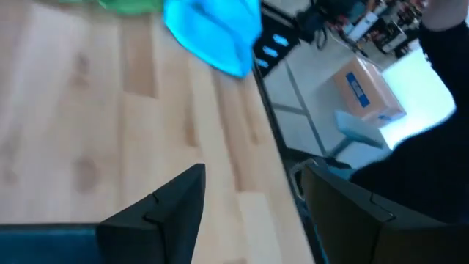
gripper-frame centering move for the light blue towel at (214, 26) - left 0.05 m, up 0.09 m
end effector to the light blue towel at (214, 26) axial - 0.34 m
